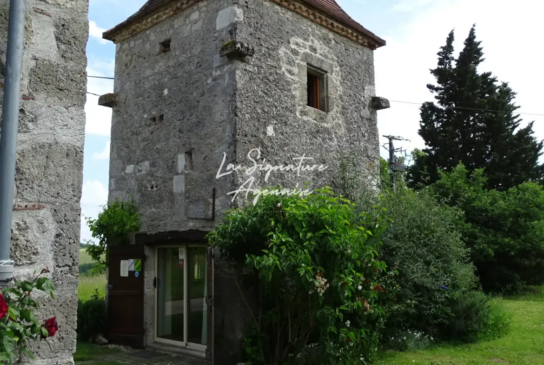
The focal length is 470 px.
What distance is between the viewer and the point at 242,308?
625 cm

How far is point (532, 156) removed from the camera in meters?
18.1

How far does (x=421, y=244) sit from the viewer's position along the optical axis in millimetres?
7348

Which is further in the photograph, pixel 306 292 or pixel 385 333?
pixel 385 333

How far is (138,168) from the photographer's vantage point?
7969 mm

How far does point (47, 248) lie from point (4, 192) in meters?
0.32

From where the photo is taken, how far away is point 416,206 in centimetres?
770

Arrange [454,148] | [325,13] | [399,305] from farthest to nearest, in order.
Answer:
[454,148] > [325,13] > [399,305]

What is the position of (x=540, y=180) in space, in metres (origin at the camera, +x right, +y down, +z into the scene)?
(10.22, -0.09, 18.03)

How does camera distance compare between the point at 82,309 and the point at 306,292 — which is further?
the point at 82,309

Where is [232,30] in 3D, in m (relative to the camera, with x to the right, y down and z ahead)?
(-0.56, -2.16, 6.72)

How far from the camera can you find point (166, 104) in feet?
25.1

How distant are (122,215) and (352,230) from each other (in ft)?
13.6

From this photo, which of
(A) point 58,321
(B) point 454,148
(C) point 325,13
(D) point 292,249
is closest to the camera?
(A) point 58,321

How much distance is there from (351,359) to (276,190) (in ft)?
7.90

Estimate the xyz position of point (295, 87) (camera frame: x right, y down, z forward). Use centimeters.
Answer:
(38, -150, 745)

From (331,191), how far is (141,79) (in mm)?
3932

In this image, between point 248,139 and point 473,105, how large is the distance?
1459 cm

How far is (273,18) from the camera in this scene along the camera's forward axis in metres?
7.27

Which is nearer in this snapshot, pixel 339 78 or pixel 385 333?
pixel 385 333

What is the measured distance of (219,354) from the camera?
6.21 m

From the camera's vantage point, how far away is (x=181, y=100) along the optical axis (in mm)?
7391

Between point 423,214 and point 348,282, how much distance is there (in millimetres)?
2883
